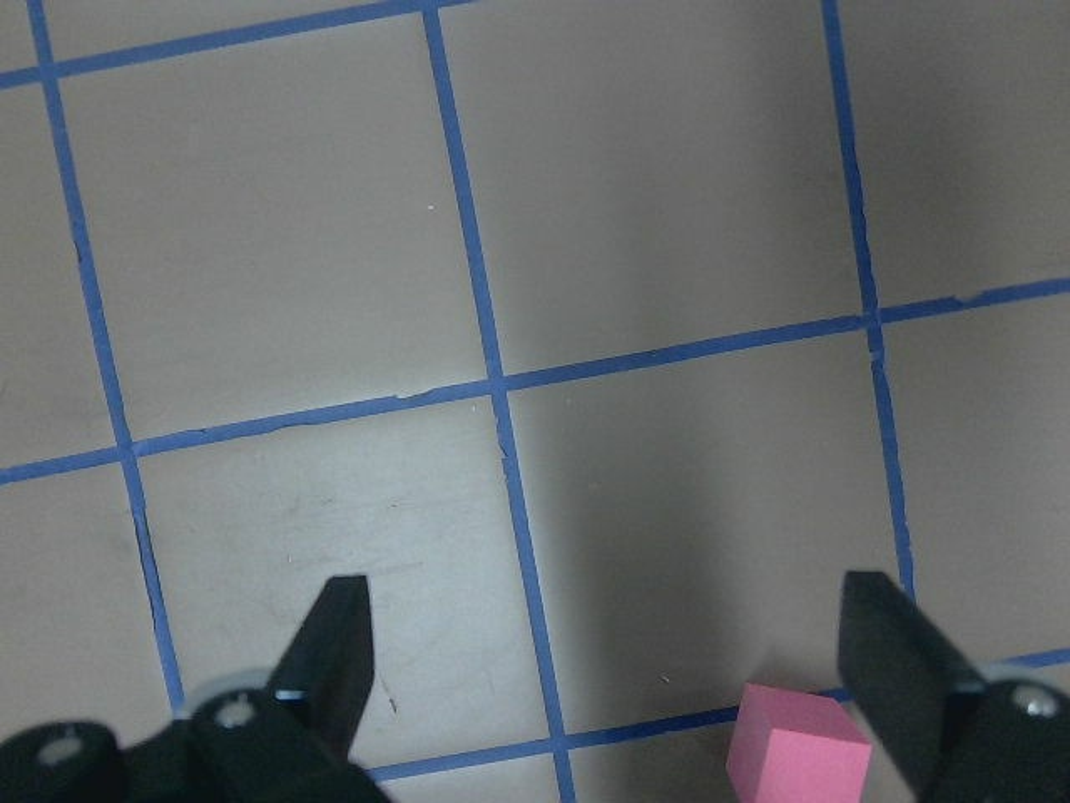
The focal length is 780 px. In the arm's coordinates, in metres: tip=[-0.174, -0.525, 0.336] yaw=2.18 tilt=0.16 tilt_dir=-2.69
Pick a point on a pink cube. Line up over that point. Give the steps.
Pink cube: at (796, 751)
Where the gripper would land: (567, 434)
Error right in the image ≈ 0.128 m
Error up in the image ≈ -0.181 m
Image right, in the arm's axes = (cos(yaw), sin(yaw)) = (cos(2.18), sin(2.18)) = (-0.572, 0.820)
Image up, in the arm's axes = (-sin(yaw), cos(yaw)) = (-0.820, -0.572)
Move = error right × image right + error up × image up = 0.128 × (-0.572, 0.820) + (-0.181) × (-0.820, -0.572) = (0.075, 0.208) m
New position = tip + move = (-0.174, -0.525) + (0.075, 0.208) = (-0.099, -0.317) m
Distance to move = √(0.075² + 0.208²) = 0.221 m
Lined up before moving (within 0.02 m)? 0.221 ≥ 0.02, so no
